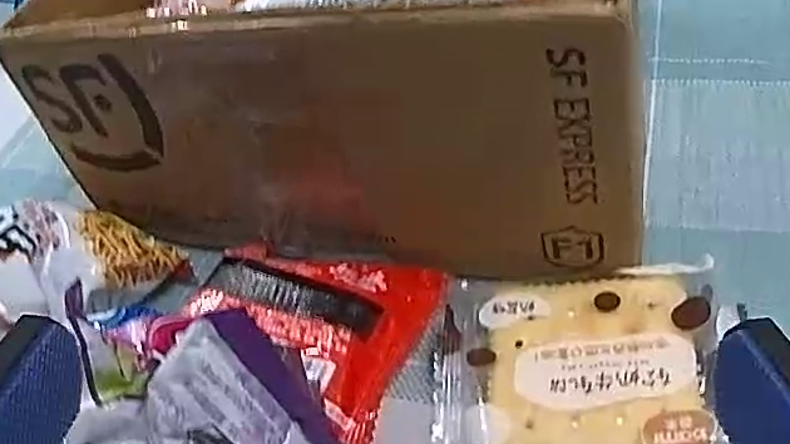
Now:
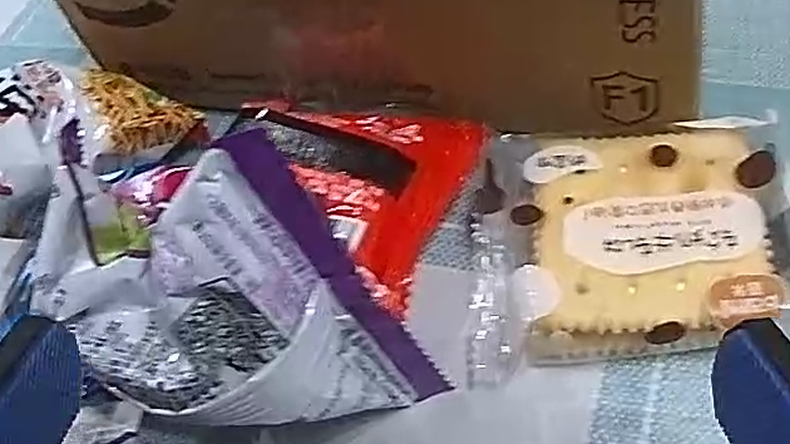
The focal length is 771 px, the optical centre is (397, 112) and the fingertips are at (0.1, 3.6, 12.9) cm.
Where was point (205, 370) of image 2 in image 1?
out of view
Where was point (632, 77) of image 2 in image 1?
[579, 231]
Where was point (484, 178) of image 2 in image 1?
[444, 322]
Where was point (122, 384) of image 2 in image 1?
out of view
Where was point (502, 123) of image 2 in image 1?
[461, 270]
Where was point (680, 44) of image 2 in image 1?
[620, 204]
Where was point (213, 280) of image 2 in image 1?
[200, 426]
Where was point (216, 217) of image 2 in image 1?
[202, 375]
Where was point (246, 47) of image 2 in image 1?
[227, 197]
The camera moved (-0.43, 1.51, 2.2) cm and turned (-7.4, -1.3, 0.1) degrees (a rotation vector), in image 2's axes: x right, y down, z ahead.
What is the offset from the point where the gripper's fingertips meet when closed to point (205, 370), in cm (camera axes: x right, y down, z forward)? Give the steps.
Match in image 1: out of view, so can't triangulate
Depth ≈ 13.4 cm
Right of the camera ≈ -3.6 cm
Down from the camera ≈ 4.8 cm
From the fingertips = (right, down, depth) - fingertips = (-3.6, 4.8, 13.4) - (0.1, 3.6, 12.9) = (-3.7, 1.2, 0.5) cm
Between the fingers? maybe
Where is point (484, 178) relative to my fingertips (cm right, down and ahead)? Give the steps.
Match in image 1: (444, 322)
Lens distortion: too large to triangulate
Depth ≈ 20.6 cm
Right of the camera = (x - centre x) × depth / focal length = (484 - 397) × 20.6 / 771 = 2.3 cm
Down from the camera = (y - centre y) × depth / focal length = (178 - 112) × 20.6 / 771 = 1.8 cm
From the fingertips = (right, down, depth) - fingertips = (2.3, 1.8, 20.6) - (0.1, 3.6, 12.9) = (2.2, -1.8, 7.7) cm
Between the fingers? no
